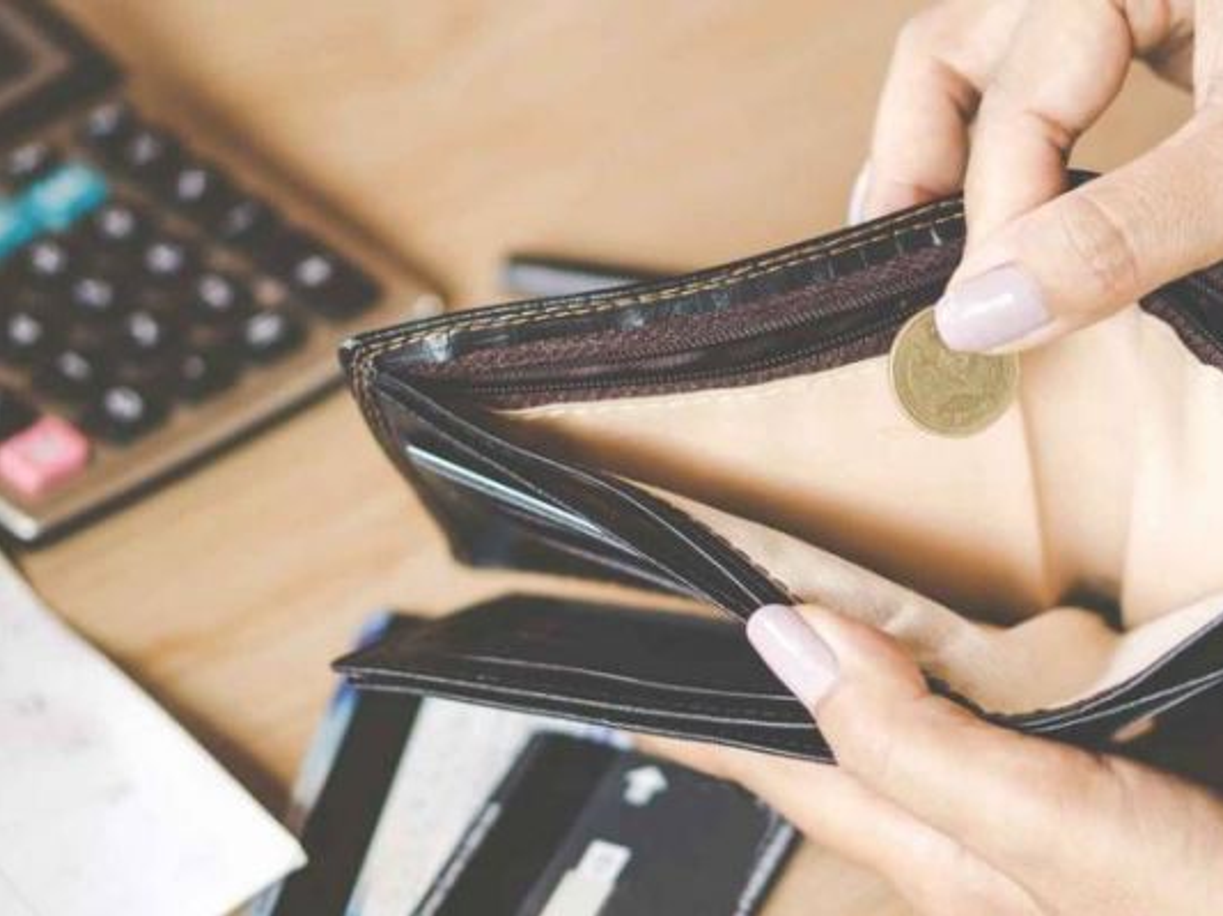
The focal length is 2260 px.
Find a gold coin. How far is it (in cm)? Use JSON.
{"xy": [948, 382], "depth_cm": 34.8}
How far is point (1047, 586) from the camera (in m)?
0.39
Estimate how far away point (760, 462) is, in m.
0.35
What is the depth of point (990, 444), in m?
0.36
